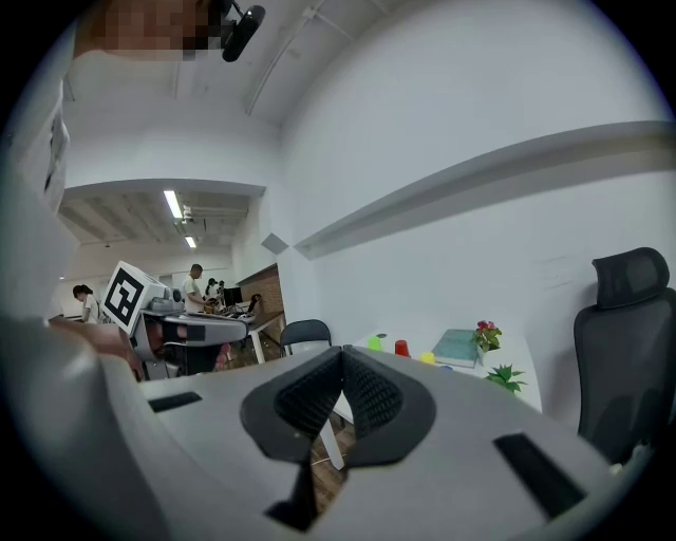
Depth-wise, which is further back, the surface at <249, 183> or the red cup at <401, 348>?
The surface at <249, 183>.

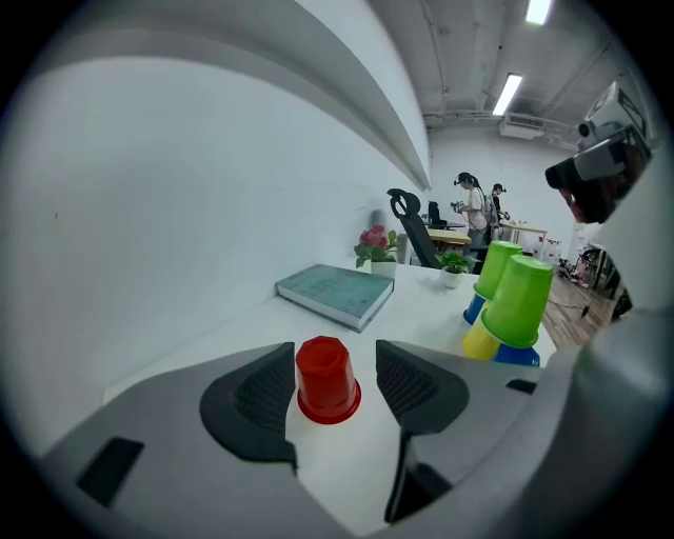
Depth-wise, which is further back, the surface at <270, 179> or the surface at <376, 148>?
The surface at <376, 148>.

